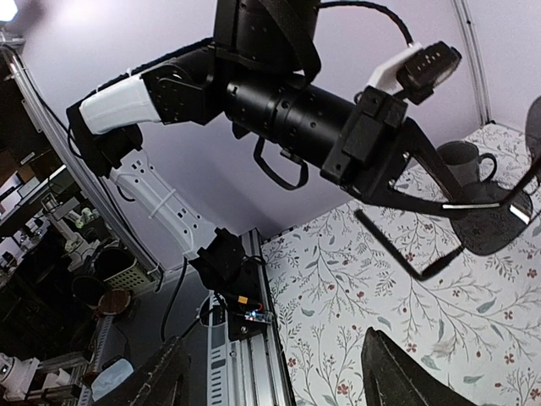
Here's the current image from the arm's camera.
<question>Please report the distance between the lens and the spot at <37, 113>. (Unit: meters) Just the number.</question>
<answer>0.49</answer>
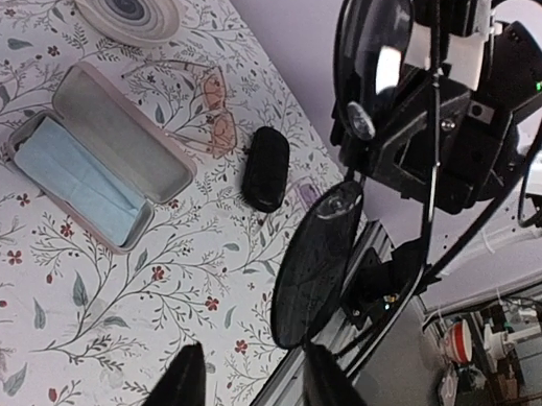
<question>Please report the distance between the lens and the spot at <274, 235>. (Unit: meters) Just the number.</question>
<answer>0.51</answer>
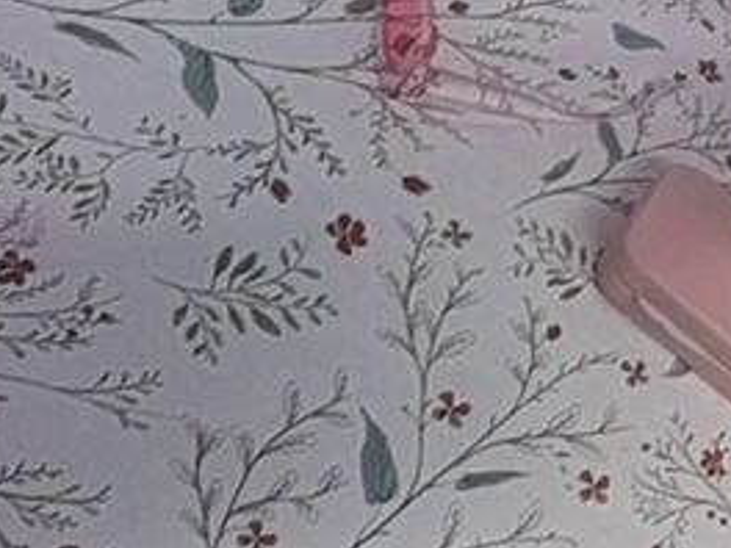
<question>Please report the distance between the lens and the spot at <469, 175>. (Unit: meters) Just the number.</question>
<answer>0.40</answer>
